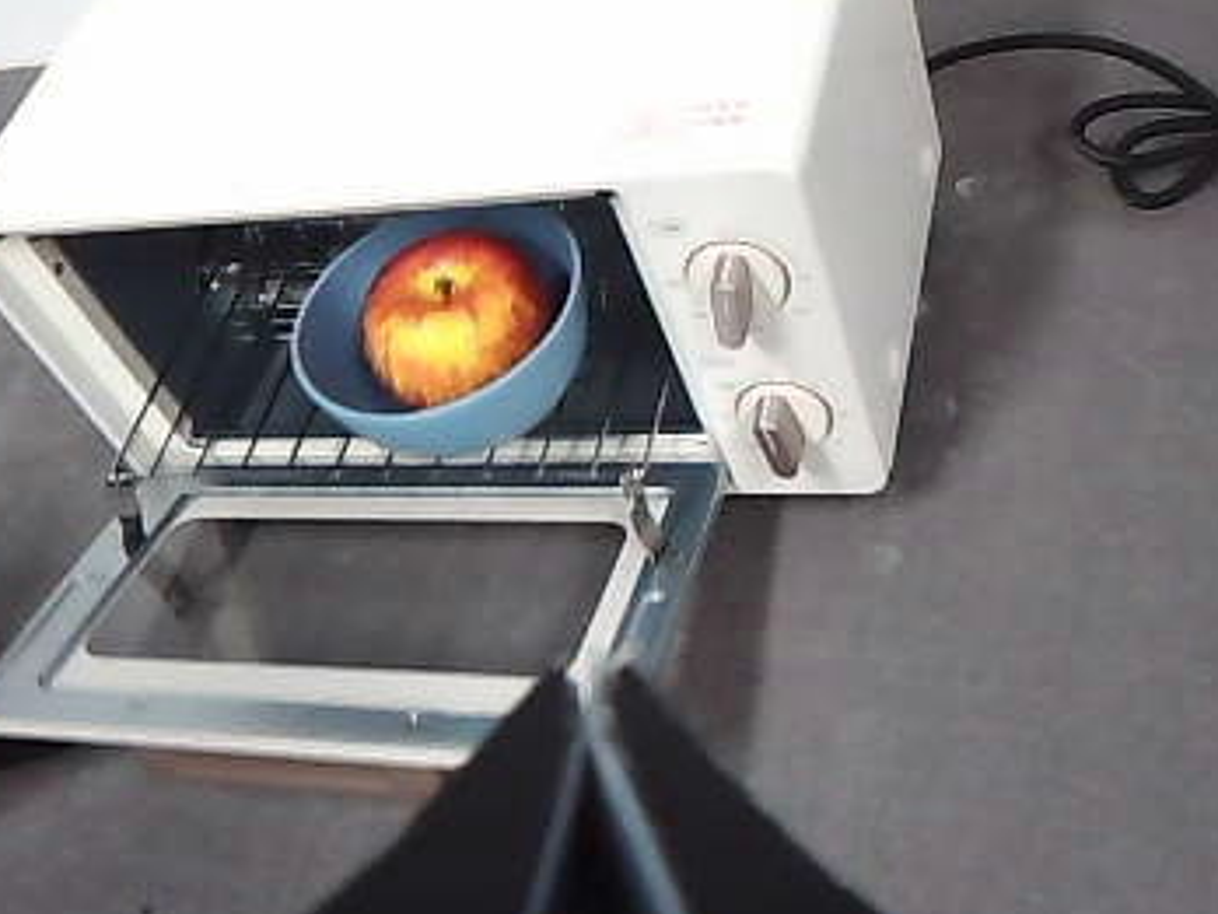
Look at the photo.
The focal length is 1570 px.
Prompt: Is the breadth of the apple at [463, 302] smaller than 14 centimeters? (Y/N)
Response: Y

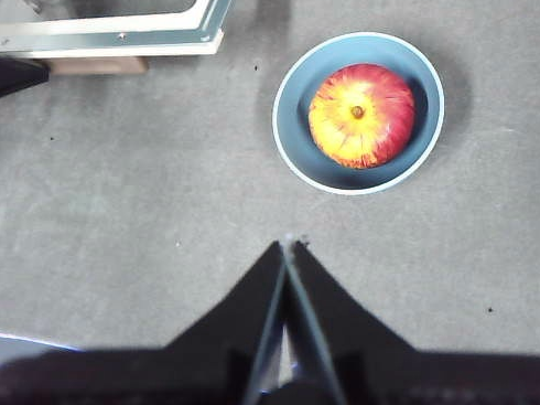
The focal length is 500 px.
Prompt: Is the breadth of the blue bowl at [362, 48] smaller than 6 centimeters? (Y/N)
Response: N

